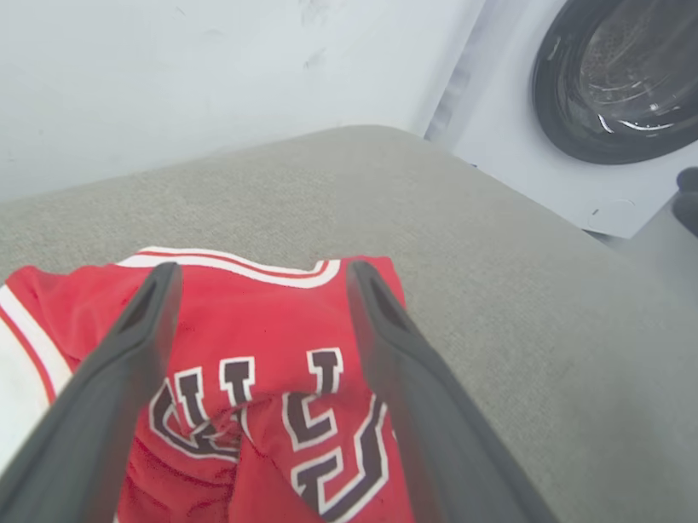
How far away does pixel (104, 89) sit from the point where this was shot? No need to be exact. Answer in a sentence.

Relative to the camera, pixel (104, 89) sits at a depth of 44 centimetres.

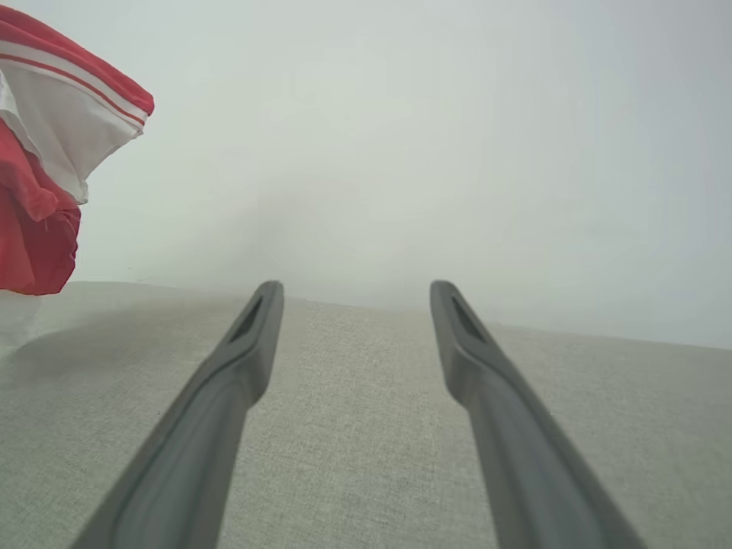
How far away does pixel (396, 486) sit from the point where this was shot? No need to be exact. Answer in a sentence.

Relative to the camera, pixel (396, 486) sits at a depth of 23 centimetres.

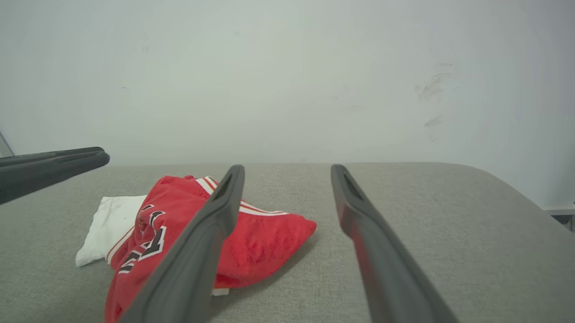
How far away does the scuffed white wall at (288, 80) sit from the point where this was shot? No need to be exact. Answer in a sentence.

Relative to the camera, the scuffed white wall at (288, 80) sits at a depth of 56 centimetres.

